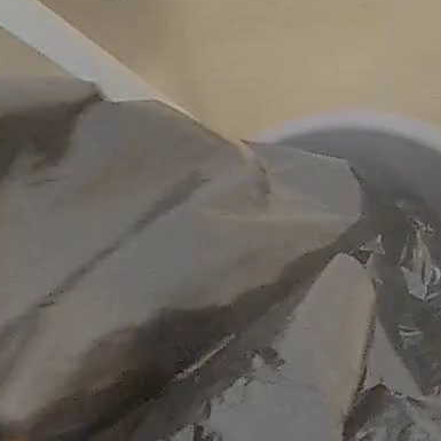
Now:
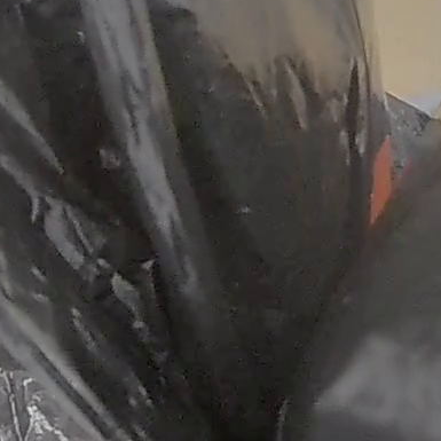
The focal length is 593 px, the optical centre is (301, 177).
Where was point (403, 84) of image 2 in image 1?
[366, 47]
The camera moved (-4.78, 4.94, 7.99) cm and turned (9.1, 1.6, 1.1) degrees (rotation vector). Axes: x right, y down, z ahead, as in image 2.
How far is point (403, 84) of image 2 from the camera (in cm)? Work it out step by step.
Same point in image 1: (366, 47)
Lens distortion: small
Corrected for the turn = (366, 47) rotated by (-9.1, -1.6, -1.1) degrees = (346, 142)
Parallax in y = 142 - 84 = 58 px
Pixels from centre = 142 - 177 = -35 px
Depth = (focal length * move down - pixels from centre * move ahead) / parallax = (593 * 4.94 - (-35) * 7.99) / 58 = (2929.42 - (-279.65)) / 58 = 3209.07 / 58 = 55.3 cm
